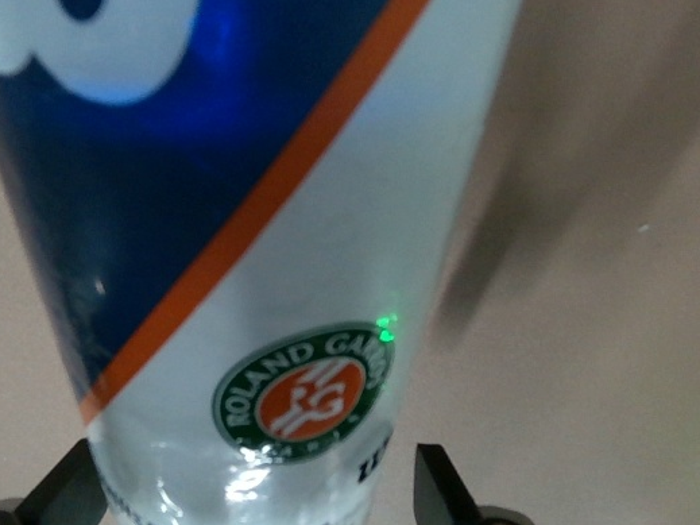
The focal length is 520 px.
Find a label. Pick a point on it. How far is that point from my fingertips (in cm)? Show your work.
Where the fingertips would meet: at (261, 473), depth ≈ 16.4 cm
Label: at (297, 397), depth ≈ 7.4 cm
Forward = object depth - fingertip depth = 7.4 - 16.4 = -9.0 cm
Right of the fingertips ≈ 1.1 cm
Down from the fingertips ≈ -4.5 cm
Total distance = sqrt(forward^2 + right^2 + down^2) = sqrt((-9.0)^2 + 1.1^2 + (-4.5)^2) = 10.1 cm
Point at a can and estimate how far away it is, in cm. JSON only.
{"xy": [234, 131], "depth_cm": 4.9}
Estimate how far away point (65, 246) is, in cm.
6.4
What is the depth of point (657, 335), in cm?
16.1
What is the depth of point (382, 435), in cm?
9.7
